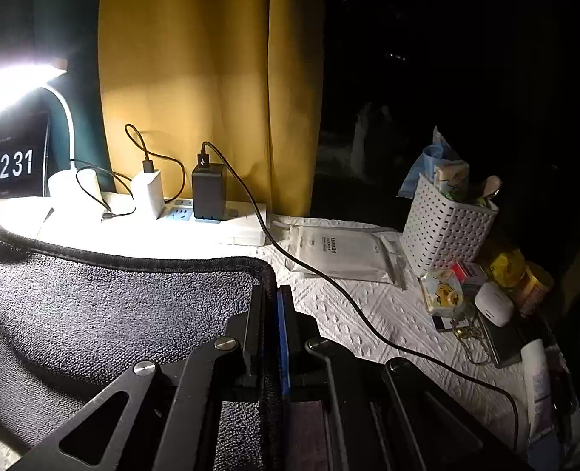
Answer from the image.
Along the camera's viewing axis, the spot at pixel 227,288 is 0.133 m out.
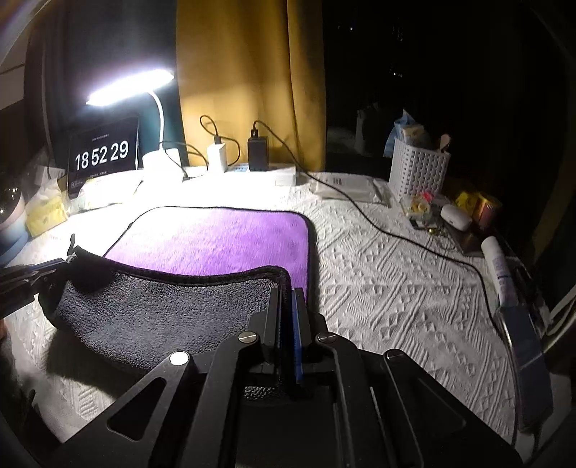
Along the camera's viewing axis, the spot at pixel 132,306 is 0.156 m out.
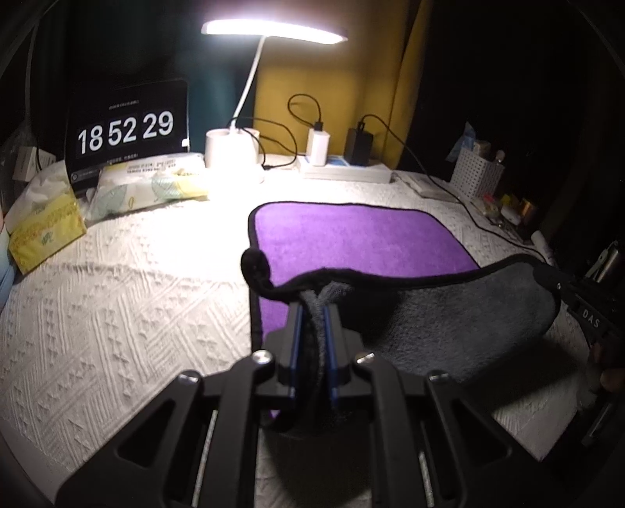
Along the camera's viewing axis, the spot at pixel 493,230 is 0.389 m out.
